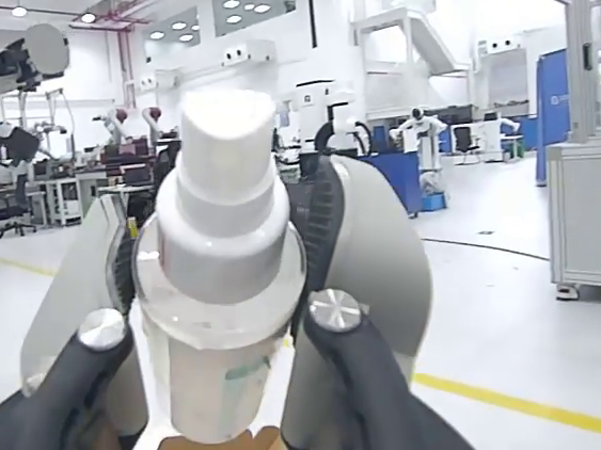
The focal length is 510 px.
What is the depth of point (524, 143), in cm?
613.1
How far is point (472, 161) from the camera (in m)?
6.274
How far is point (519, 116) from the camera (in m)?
6.071
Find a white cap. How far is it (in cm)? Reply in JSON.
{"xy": [223, 206], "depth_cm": 9.6}
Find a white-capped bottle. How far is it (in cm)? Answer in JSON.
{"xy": [218, 256], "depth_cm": 9.9}
